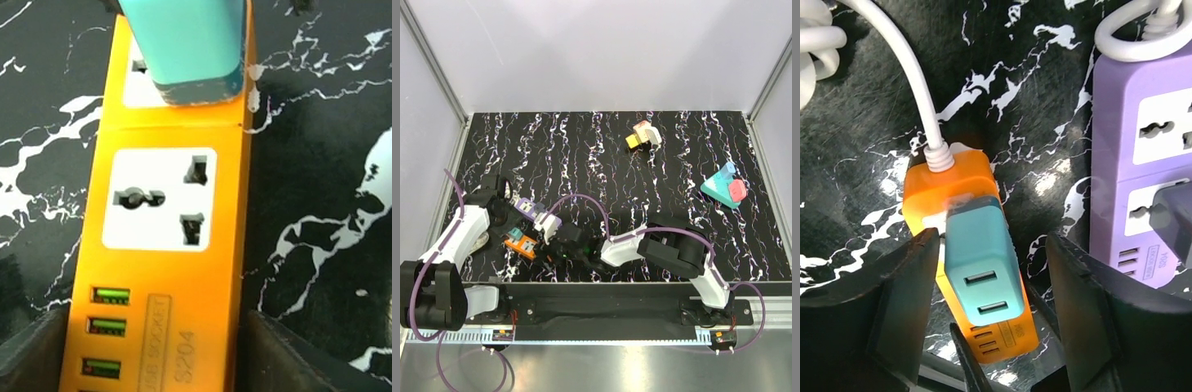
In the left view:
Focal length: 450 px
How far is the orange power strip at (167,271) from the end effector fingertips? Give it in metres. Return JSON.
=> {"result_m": 0.024}
